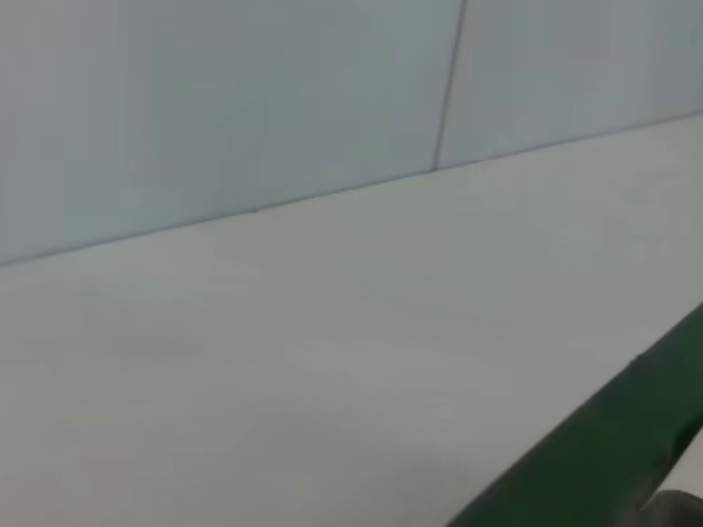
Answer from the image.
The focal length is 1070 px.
Between the spot at pixel <350, 483> and the spot at pixel <130, 332>, how much farther out is the latter in millimeters? Tell me briefly. 65 millimeters behind.
Between the spot at pixel <478, 348> and the spot at pixel <587, 188>, how much farther out is the latter in millimeters? Tell me briefly. 216 millimeters behind.
Between the spot at pixel <76, 299> and the spot at pixel <617, 208>, how much farther out is the latter in millimeters? Tell me briefly. 207 millimeters behind.
How far are the spot at pixel <603, 304> and the spot at pixel <617, 208> from each other in millimeters? Tell me briefly. Roughly 146 millimeters.
Give me the depth of the spot at pixel <603, 304>. Report lengths in millimeters. Tell me briefly. 477 millimeters.
